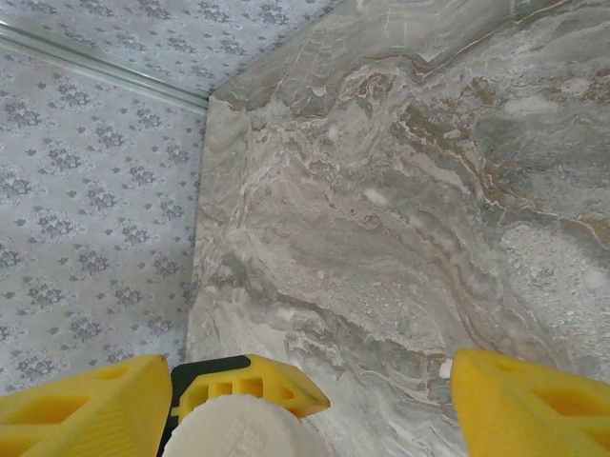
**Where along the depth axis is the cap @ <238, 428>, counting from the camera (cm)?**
10.4

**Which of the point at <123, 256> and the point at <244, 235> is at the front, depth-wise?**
point at <244, 235>

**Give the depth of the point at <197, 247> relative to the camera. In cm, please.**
70.8

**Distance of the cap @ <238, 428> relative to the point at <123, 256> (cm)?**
67.2

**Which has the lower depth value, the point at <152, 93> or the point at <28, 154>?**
point at <28, 154>

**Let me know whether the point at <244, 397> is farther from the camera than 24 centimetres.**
No.

